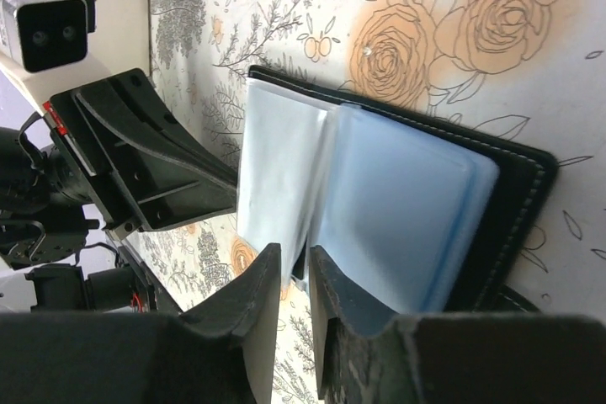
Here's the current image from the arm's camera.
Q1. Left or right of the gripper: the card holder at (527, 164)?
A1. right

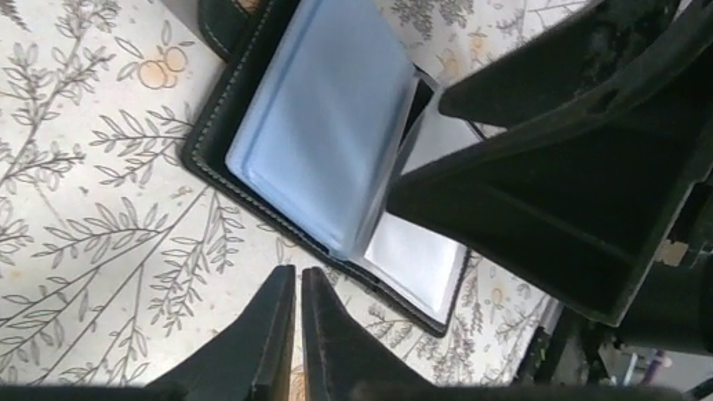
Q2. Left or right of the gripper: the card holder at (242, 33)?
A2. left

